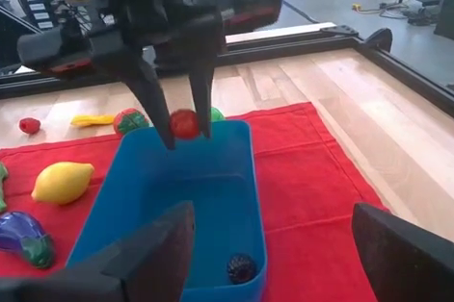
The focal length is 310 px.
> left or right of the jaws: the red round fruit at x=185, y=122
left
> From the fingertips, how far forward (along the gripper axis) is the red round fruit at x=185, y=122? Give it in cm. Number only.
13.8
